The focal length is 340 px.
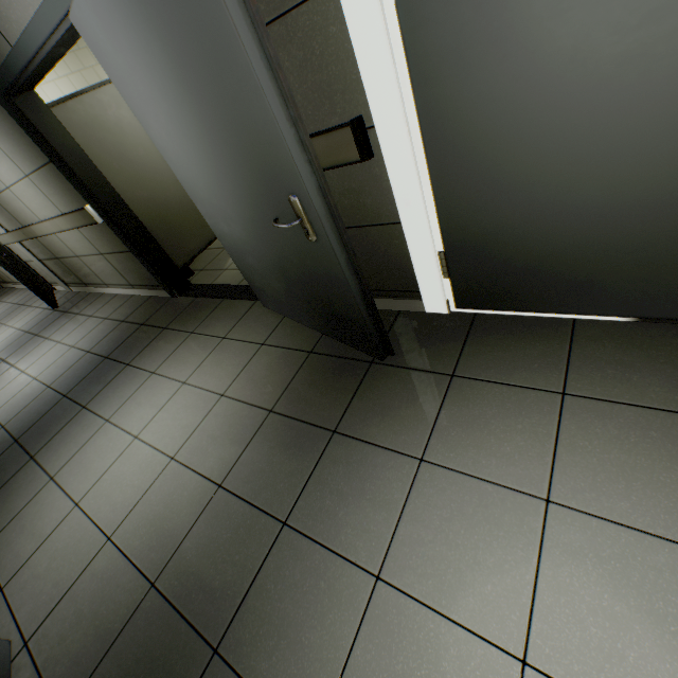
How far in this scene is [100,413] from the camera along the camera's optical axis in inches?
113

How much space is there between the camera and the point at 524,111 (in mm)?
1252

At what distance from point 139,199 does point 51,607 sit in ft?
11.6

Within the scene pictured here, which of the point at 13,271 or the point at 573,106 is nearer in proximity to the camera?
the point at 573,106

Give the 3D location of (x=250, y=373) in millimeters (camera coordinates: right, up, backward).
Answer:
(-649, -253, -2486)

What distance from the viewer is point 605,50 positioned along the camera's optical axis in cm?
105

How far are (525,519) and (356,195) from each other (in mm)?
1692

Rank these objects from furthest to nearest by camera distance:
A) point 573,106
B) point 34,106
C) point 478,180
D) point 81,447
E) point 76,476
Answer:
1. point 34,106
2. point 81,447
3. point 76,476
4. point 478,180
5. point 573,106

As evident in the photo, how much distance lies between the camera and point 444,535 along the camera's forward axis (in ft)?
4.33

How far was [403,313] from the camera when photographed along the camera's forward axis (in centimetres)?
233

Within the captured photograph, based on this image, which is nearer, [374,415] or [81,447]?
[374,415]

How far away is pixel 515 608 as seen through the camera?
3.62 ft

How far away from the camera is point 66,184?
10.9 feet

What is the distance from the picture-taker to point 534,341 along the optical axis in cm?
178

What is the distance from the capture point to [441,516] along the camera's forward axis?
137cm

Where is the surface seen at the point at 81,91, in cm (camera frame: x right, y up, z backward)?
(-240, 230, -315)

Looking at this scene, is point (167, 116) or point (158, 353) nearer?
point (167, 116)

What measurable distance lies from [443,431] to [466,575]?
1.89 ft

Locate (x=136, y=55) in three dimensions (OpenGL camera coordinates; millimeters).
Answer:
(-933, 1303, -1559)

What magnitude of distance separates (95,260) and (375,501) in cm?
479

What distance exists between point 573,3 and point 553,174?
0.51 m

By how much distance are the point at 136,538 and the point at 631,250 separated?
2.78 metres

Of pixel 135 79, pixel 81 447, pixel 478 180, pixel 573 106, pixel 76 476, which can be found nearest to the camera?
pixel 573 106
